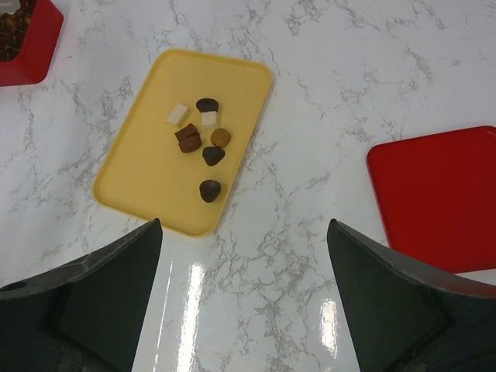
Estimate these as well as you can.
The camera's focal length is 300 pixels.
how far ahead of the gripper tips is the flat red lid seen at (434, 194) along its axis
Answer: Approx. 169 mm
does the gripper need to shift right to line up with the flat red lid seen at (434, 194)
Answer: Yes
